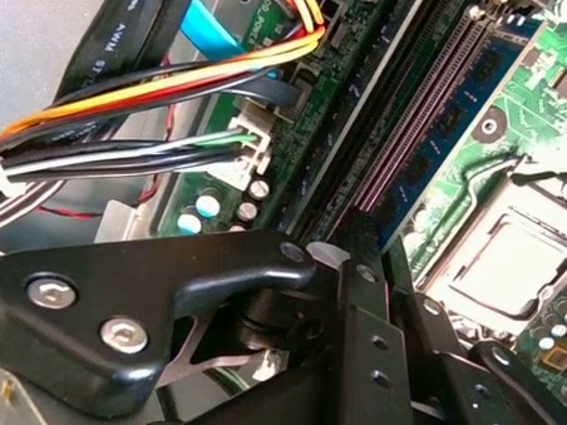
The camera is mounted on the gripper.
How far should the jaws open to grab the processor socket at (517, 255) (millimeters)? 54 mm
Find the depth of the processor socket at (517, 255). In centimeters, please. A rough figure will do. 18 cm
